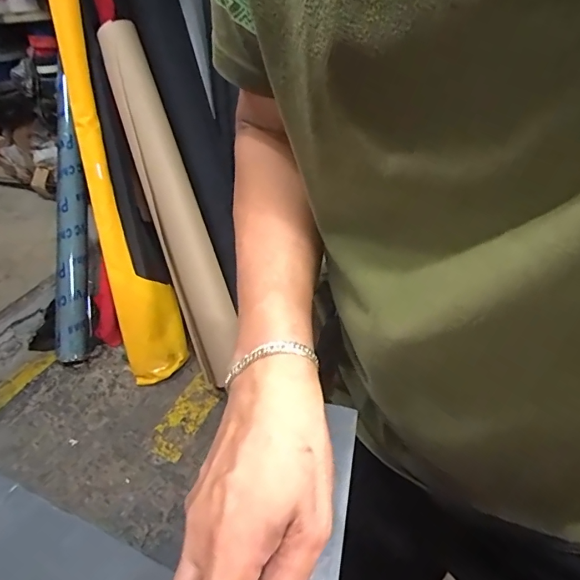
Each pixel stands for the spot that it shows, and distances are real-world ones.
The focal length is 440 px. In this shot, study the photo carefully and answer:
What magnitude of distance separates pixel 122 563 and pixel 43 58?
2226mm

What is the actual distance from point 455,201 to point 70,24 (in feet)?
5.255

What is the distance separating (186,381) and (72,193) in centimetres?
85.1

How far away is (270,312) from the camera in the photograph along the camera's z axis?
275 millimetres

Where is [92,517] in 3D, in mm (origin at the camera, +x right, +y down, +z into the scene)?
(-541, 614, 1201)

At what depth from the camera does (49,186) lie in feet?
7.436

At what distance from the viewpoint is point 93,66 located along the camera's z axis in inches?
54.86

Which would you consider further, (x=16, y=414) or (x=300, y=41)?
(x=16, y=414)

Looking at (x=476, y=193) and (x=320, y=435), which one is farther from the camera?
(x=320, y=435)

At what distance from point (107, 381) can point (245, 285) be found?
1504 mm

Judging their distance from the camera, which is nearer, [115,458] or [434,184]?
[434,184]

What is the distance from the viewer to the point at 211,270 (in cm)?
163.7

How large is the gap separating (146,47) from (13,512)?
1563 mm

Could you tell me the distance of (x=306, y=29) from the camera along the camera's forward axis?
19.7 centimetres

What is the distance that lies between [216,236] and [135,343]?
47.9 cm

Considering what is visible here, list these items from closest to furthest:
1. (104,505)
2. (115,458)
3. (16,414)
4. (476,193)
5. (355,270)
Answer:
(476,193), (355,270), (104,505), (115,458), (16,414)

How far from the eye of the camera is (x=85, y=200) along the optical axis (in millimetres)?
1673

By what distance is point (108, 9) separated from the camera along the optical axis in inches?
54.42

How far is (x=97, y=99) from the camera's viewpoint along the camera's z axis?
4.650 ft

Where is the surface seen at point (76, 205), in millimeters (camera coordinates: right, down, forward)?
(-840, -335, 1646)

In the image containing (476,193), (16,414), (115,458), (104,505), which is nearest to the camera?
(476,193)

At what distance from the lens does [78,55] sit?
1.355 m

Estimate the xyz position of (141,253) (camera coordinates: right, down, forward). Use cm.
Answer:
(-56.2, -13.8, 160.4)
